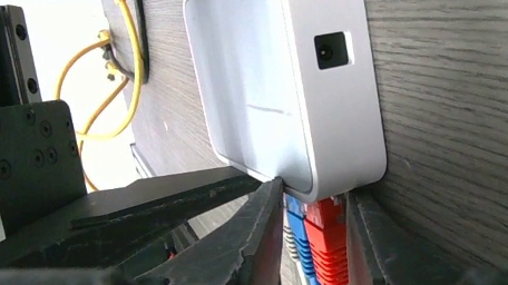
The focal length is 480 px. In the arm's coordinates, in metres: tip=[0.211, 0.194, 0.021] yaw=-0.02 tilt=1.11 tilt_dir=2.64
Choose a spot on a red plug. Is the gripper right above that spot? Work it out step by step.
Red plug: pixel (331, 243)
Going straight down, the gripper lands at: (314, 193)
Error right in the picture: about 0.010 m
Error up in the picture: about -0.013 m
Picture right, in the arm's axes = (cos(yaw), sin(yaw)) = (cos(-0.02), sin(-0.02)) = (1.000, -0.020)
Picture up, in the arm's axes = (-sin(yaw), cos(yaw)) = (0.020, 1.000)
Move = error right * picture right + error up * picture up = 0.010 * (1.000, -0.020) + (-0.013) * (0.020, 1.000) = (0.010, -0.013) m
Target = tip + move = (0.211, 0.194) + (0.010, -0.013) = (0.221, 0.181) m
Length of the move = sqrt(0.010^2 + (-0.013)^2) = 0.016 m
Lined up (within 0.02 m)? 0.016 < 0.02, so yes
